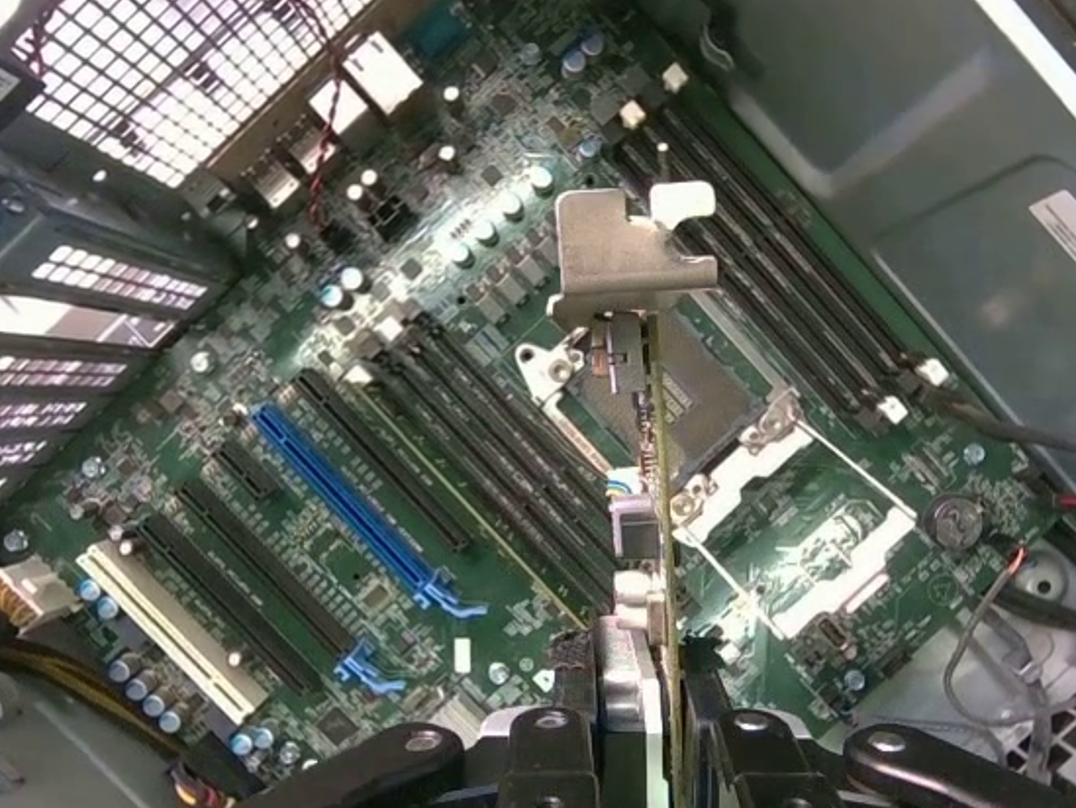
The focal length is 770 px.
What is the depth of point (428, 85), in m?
0.27
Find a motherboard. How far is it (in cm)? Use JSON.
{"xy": [332, 532], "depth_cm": 29.7}
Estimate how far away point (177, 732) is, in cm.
29.7
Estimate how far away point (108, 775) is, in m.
0.27
